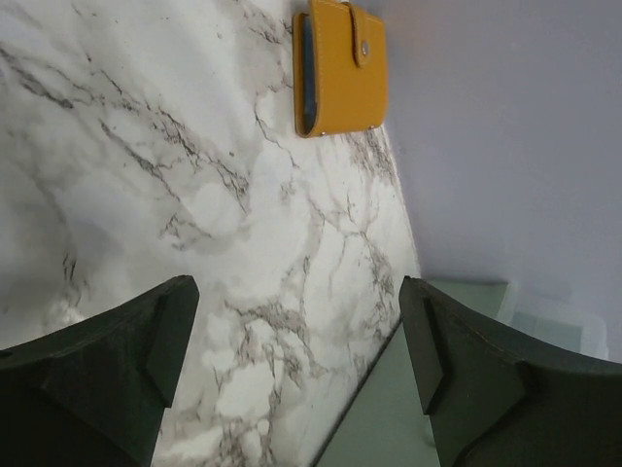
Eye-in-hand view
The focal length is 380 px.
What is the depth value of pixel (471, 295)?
~0.481 m.
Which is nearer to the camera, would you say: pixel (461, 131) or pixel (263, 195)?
Pixel (263, 195).
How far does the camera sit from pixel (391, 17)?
~0.281 m.
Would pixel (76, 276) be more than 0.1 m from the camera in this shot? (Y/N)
Y.
